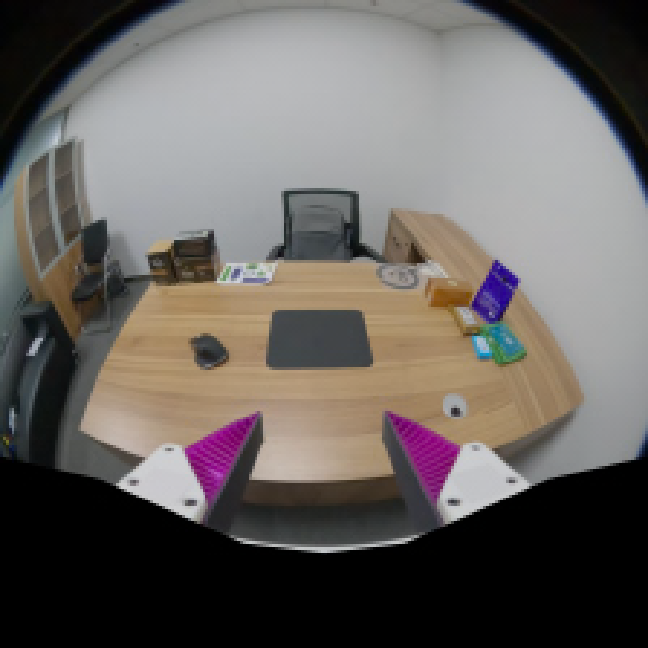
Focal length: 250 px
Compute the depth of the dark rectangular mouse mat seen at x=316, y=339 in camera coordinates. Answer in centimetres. 64.5 cm.
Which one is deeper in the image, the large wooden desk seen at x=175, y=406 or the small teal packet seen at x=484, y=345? The small teal packet.
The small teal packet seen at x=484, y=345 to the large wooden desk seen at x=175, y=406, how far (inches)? 32.5 in.
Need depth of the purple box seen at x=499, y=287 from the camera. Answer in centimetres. 68.3 cm.
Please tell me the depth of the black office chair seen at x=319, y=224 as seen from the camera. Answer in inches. 48.2 in.
